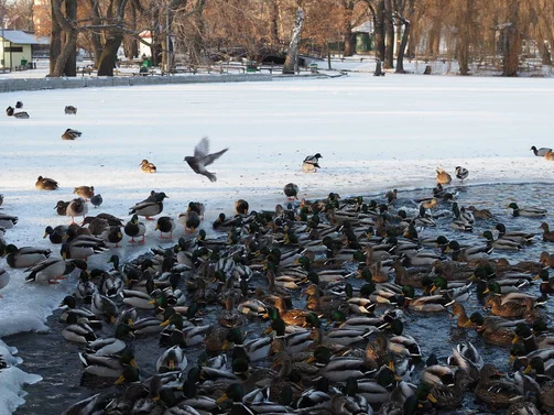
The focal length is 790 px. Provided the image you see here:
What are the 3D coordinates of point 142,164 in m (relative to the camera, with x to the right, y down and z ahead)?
(-2.38, -0.76, 14.07)

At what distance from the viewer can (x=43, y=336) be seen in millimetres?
7220

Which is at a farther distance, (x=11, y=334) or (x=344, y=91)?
(x=344, y=91)

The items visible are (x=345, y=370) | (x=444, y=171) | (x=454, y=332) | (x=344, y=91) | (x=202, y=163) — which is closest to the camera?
(x=345, y=370)

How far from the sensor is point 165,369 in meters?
6.36

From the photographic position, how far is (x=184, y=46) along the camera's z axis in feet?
166

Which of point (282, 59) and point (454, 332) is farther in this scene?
point (282, 59)

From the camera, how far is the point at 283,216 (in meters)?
11.3

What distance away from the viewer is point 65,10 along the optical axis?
38.9m

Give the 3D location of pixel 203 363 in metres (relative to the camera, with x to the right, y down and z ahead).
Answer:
(-0.59, 1.26, 6.36)

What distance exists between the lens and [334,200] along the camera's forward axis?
12.1m

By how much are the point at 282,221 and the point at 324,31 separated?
2073 inches

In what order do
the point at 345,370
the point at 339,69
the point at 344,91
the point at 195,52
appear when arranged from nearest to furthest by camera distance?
the point at 345,370, the point at 344,91, the point at 195,52, the point at 339,69

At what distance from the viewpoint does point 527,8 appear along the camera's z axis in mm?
50283

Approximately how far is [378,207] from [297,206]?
49.4 inches

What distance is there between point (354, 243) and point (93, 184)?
196 inches

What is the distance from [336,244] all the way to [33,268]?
3759 millimetres

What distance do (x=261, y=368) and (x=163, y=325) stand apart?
4.25 ft

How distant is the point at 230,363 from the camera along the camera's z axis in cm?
669

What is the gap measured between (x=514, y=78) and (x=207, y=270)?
43.4 meters

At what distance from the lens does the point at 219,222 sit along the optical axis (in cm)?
1091

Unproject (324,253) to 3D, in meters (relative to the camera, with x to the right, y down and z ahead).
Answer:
(0.61, 0.60, 10.19)

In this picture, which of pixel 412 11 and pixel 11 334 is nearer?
pixel 11 334
